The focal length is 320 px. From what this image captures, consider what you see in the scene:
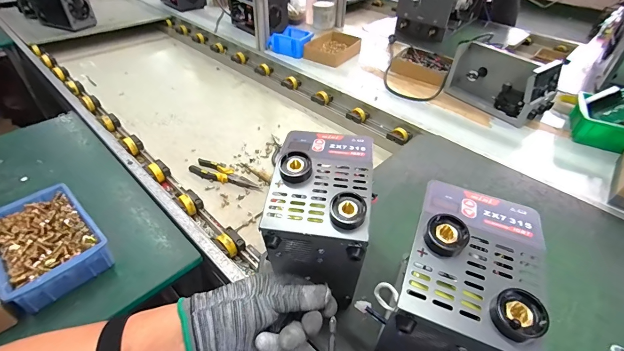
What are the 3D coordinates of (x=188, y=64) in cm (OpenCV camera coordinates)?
(-50.9, -45.7, 131.5)

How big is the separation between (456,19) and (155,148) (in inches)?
52.92

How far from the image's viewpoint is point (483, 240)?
308 mm

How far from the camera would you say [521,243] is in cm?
30.6

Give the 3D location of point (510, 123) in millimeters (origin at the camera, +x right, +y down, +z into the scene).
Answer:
(547, -142, 881)

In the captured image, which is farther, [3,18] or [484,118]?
[3,18]

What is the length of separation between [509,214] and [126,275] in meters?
0.547

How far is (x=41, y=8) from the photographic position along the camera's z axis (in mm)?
1368

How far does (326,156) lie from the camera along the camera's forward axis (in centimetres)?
39.5

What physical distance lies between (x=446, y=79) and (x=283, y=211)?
0.862 meters

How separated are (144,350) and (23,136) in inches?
29.85

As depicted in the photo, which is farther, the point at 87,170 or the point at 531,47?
the point at 531,47

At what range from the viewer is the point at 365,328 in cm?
45.6

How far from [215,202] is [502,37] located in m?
1.455

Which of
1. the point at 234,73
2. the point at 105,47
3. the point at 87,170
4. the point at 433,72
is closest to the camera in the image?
the point at 87,170

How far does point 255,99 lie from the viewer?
43.52 inches

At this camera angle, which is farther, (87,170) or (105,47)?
(105,47)

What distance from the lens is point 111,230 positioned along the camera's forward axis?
0.584 m

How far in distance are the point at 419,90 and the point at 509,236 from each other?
31.16 inches

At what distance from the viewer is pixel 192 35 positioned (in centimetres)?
145.8

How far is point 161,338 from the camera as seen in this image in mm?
317

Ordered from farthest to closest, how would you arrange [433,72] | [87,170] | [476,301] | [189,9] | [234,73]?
[189,9] → [234,73] → [433,72] → [87,170] → [476,301]

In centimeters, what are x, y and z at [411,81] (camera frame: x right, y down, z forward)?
(32.8, -31.2, 105.9)
